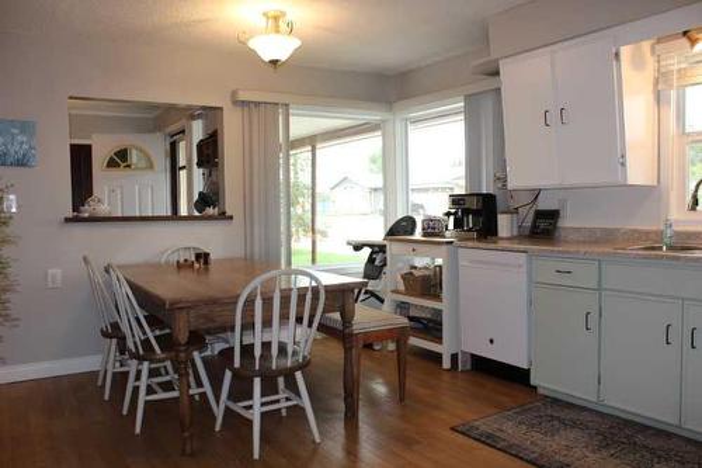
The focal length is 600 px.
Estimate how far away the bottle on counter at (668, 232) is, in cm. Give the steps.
Endpoints: (668, 218), (667, 249)
Actual size ≈ 16.5 cm
Size in pixels = √((668 - 667)² + (249 - 218)²) = 31 px
Distance = focal length × actual size / size in pixels = 600 × 16.5 / 31 = 319.4 cm
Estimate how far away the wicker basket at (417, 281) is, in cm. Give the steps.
Endpoints: (401, 280), (432, 280)
Actual size ≈ 22.2 cm
Size in pixels = 432 - 401 = 31 px
Distance = focal length × actual size / size in pixels = 600 × 22.2 / 31 = 429.7 cm
